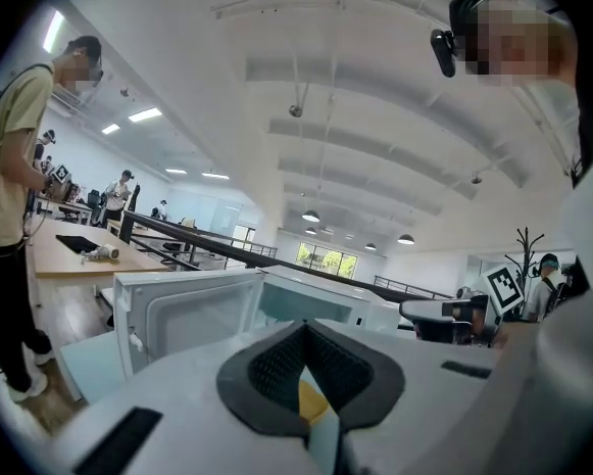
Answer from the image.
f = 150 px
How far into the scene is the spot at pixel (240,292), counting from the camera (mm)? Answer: 360 millimetres.
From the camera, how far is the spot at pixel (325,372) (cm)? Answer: 7.7 centimetres.
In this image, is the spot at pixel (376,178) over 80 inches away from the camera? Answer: Yep.
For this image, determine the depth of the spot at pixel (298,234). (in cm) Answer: 622.0 centimetres.
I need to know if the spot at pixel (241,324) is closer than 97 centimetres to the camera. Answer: Yep.
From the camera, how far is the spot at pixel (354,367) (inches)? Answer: 2.2 inches.
